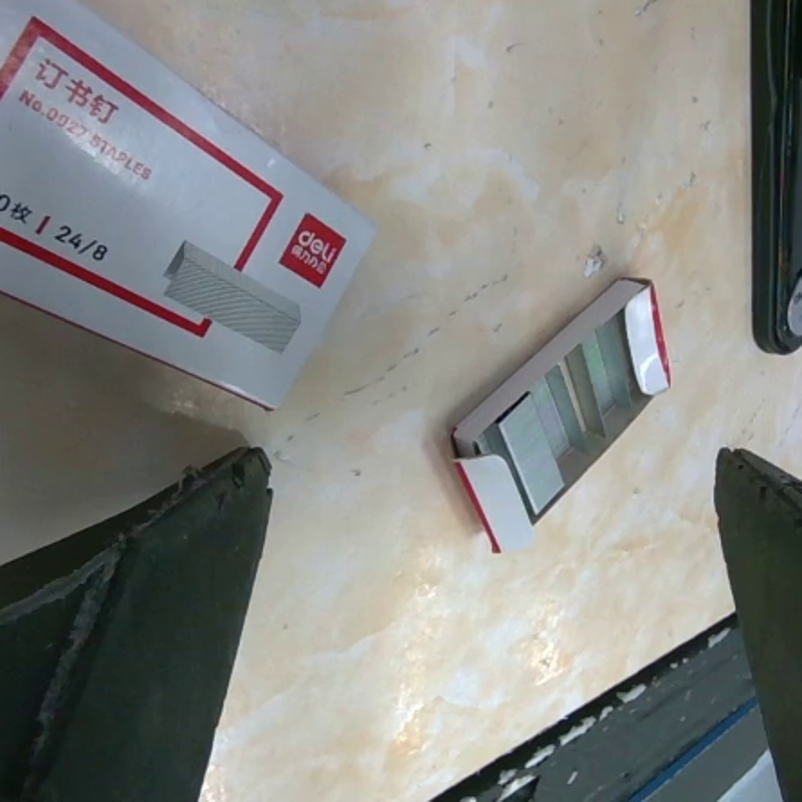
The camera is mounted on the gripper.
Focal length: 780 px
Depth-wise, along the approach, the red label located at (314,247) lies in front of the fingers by 2.1 cm.
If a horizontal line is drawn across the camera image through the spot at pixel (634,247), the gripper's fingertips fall below it.
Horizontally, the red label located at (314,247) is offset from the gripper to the left.
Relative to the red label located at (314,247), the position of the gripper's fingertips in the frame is lower.
